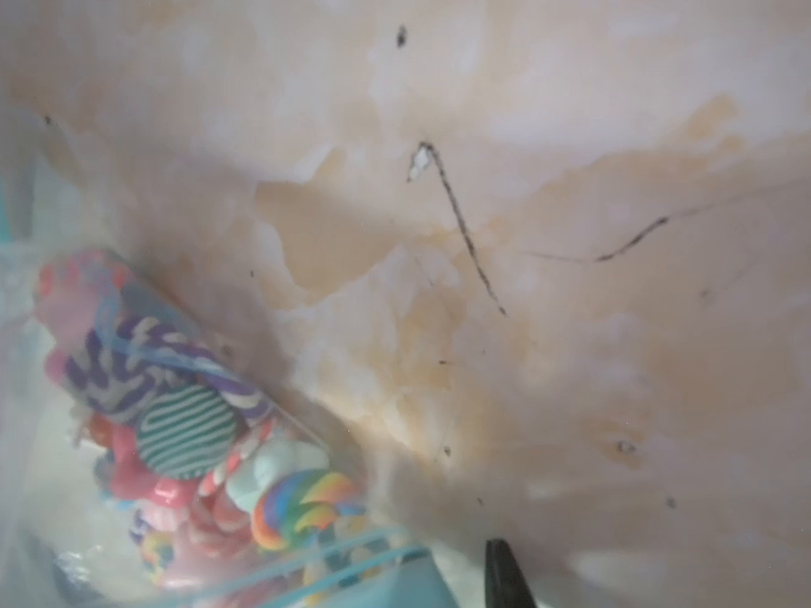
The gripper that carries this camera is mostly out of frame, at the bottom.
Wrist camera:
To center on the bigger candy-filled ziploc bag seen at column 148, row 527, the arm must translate left.
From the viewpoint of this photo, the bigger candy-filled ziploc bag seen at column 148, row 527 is 4.5 inches away.
